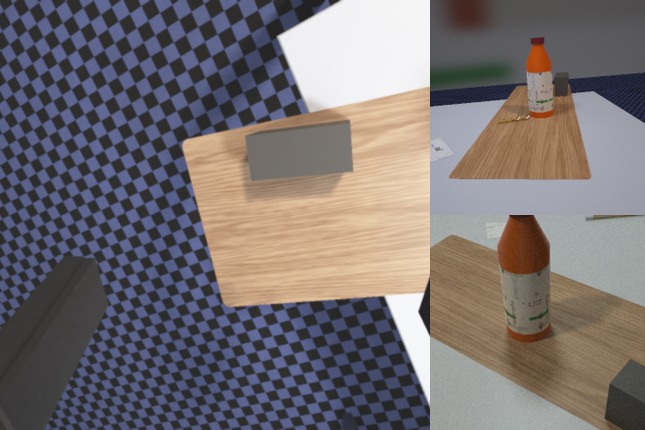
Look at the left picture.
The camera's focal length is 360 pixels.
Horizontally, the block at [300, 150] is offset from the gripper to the right.
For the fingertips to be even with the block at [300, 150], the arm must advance 22.5 cm.
